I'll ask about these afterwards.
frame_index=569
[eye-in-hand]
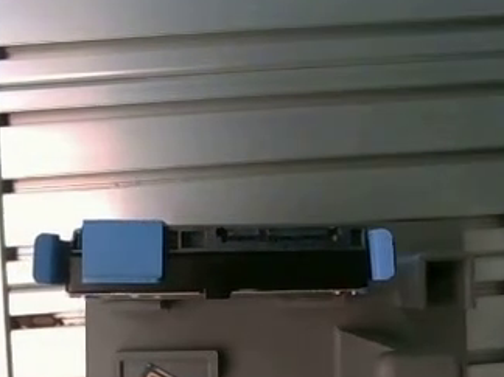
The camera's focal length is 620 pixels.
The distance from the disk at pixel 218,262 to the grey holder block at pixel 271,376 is 6.4 inches.
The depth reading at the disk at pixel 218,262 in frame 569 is 7.9 inches.
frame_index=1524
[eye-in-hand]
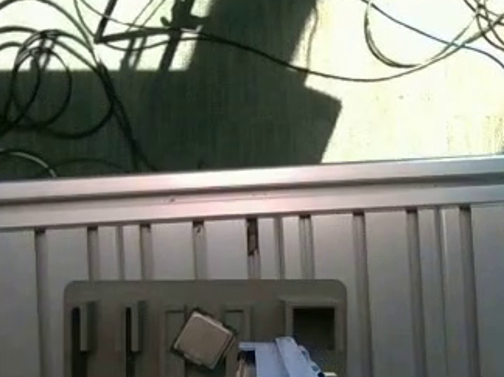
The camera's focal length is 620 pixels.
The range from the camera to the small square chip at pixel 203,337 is 16.8 inches.
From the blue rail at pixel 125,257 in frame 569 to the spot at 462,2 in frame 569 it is 11.3 inches.
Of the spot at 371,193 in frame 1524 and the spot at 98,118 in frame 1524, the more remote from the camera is the spot at 98,118 in frame 1524.
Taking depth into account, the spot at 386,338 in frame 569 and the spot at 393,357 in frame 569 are 5.6 inches apart.
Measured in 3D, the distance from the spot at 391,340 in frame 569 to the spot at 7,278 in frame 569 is 8.9 inches.
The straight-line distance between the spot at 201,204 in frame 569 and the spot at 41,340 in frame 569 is 4.8 inches.
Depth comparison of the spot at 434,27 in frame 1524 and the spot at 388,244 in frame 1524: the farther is the spot at 434,27 in frame 1524.
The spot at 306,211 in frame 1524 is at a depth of 18.2 inches.
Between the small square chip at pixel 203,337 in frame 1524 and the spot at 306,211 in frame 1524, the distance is 4.8 inches.
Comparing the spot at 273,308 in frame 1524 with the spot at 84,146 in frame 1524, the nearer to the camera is the spot at 273,308 in frame 1524.
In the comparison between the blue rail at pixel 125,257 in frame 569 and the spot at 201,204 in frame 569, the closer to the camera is the blue rail at pixel 125,257 in frame 569.
